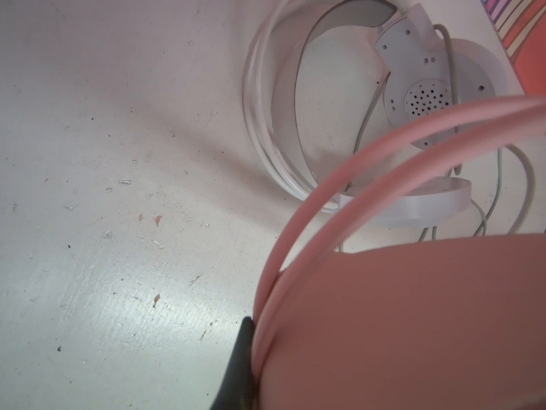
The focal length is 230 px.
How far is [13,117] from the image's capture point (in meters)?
0.127

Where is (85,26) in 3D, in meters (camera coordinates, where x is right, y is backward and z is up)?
(-0.121, -0.137, 0.107)

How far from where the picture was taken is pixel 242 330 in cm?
8.4

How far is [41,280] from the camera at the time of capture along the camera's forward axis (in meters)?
0.146

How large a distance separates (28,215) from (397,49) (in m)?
0.322

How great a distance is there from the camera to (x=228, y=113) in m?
0.190

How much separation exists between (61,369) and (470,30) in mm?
571

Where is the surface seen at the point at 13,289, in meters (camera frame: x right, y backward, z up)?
(-0.173, -0.140, -0.052)

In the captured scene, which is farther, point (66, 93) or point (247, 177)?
point (247, 177)

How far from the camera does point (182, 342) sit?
0.203 meters

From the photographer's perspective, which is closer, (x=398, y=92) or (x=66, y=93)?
(x=66, y=93)

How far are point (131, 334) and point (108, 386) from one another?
4.3 centimetres

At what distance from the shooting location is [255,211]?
0.216 metres

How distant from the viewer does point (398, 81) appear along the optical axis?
0.246 meters

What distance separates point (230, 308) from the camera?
22.1 centimetres

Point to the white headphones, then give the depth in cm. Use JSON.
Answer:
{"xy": [417, 89], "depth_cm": 23.6}

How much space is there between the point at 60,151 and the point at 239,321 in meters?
0.197

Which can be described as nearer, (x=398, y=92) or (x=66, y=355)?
(x=66, y=355)
